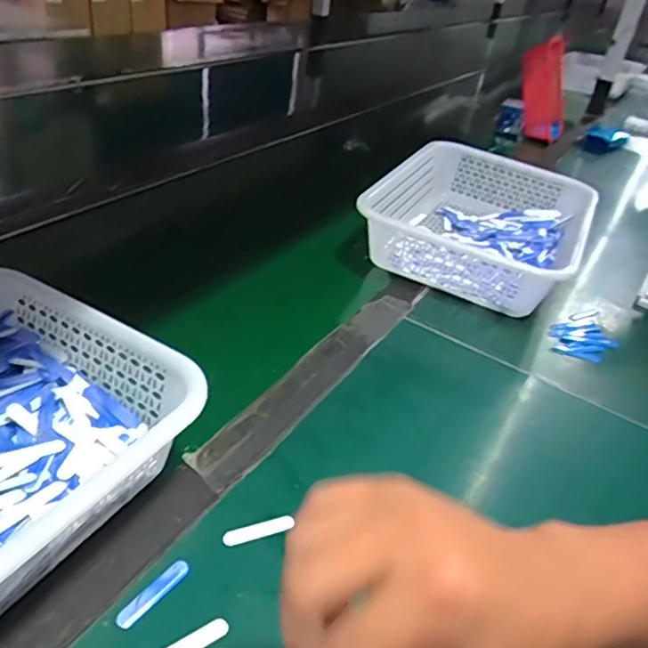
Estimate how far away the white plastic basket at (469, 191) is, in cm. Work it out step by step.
Endpoints: (360, 194), (578, 266)
Real size ≈ 32.4 cm
Size in the image = √((578 - 360)² + (266 - 194)²) = 230 px
Focal length ≈ 580 px
Depth = focal length × real size / size in the image = 580 × 32.4 / 230 = 81.7 cm
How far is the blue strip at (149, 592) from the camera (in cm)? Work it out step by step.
Endpoints: (117, 626), (187, 562)
Real size ≈ 5.9 cm
Size in the image = √((187 - 117)² + (626 - 562)²) = 95 px
Depth = focal length × real size / size in the image = 580 × 5.9 / 95 = 36.0 cm
